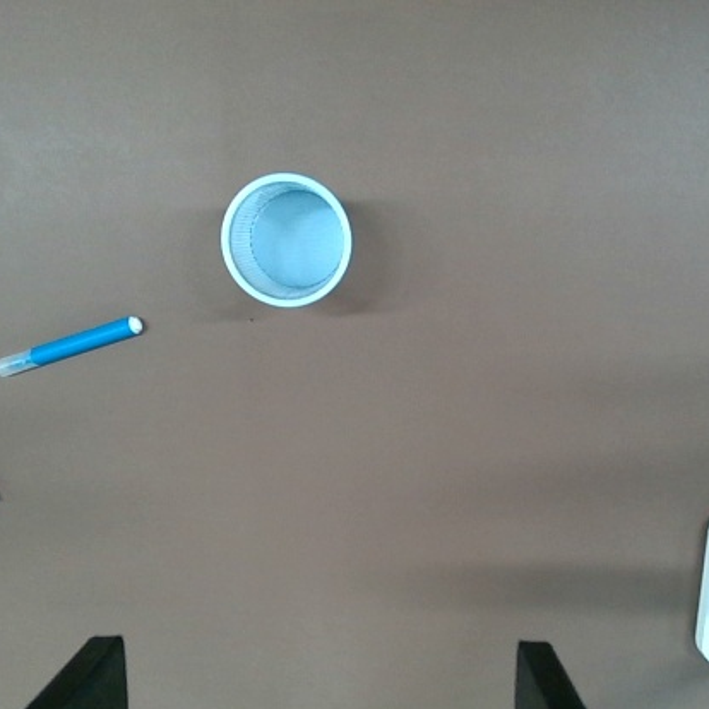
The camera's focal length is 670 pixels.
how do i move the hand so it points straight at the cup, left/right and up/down Left by 5.6 centimeters, then up by 15.7 centimeters
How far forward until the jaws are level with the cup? 40.6 centimeters
